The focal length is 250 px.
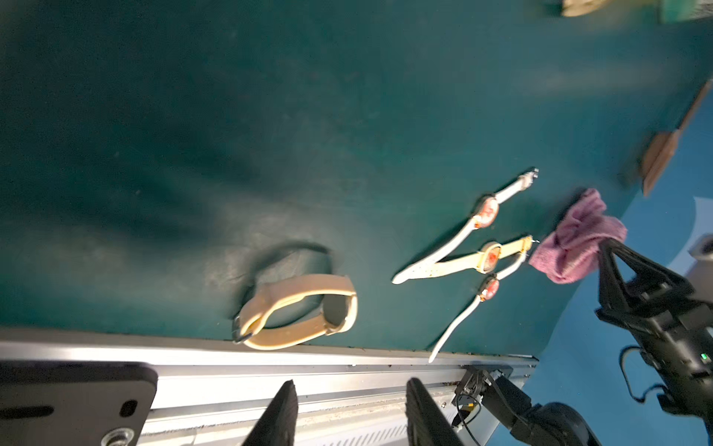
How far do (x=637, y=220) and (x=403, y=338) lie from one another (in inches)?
26.28

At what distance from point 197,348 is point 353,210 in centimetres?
12.3

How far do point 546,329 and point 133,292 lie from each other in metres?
0.725

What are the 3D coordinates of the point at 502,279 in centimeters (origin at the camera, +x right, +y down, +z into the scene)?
(20.5, 4.7, 33.8)

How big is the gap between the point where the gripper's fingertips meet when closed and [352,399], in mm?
184

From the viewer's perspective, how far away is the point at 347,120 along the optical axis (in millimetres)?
144

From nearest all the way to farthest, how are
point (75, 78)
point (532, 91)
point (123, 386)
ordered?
point (75, 78)
point (123, 386)
point (532, 91)

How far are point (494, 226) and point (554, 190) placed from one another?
122 millimetres

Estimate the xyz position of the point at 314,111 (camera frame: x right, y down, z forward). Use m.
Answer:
(-0.020, -0.065, 0.133)

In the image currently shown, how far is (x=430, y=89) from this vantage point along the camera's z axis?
0.544 ft

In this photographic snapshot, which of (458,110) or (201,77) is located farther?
(458,110)

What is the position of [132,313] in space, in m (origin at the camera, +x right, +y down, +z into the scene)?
(-0.110, 0.033, 0.125)

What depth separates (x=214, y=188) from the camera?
0.402ft

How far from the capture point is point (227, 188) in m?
0.125

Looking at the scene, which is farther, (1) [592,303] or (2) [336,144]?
(1) [592,303]

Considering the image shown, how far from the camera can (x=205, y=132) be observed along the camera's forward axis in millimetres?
112

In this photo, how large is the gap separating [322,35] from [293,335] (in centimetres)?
15.8

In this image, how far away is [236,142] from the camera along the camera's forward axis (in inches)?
4.71

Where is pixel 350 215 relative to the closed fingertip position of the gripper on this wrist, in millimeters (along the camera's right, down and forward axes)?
(-1, -67, 75)

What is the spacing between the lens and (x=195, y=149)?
0.370 feet

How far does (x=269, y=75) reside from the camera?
0.117 m

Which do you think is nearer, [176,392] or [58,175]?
[58,175]

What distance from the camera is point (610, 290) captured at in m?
0.296

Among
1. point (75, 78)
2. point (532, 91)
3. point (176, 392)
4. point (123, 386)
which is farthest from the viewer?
point (532, 91)

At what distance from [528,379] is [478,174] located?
655mm

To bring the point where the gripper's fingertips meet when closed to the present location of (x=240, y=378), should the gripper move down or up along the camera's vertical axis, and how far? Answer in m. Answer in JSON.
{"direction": "down", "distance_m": 0.036}

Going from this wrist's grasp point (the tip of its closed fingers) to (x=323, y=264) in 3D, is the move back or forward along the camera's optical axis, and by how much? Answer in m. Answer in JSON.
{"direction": "forward", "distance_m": 0.079}
